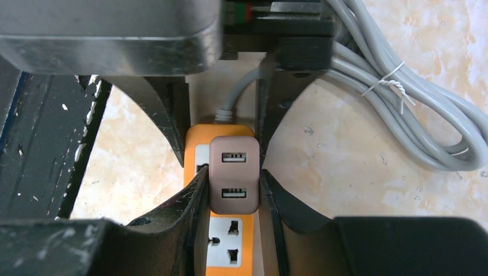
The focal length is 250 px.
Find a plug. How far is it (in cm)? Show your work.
Position in the image: (232, 149)
Endpoints: (234, 136), (234, 214)
Size in pixels = 214 − 136 = 78 px
Physical size ≈ 3.9 cm
Depth = focal length × physical size / size in pixels = 250 × 3.9 / 78 = 12.5 cm
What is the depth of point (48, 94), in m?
0.203
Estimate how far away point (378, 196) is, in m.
0.198
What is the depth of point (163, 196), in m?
0.201
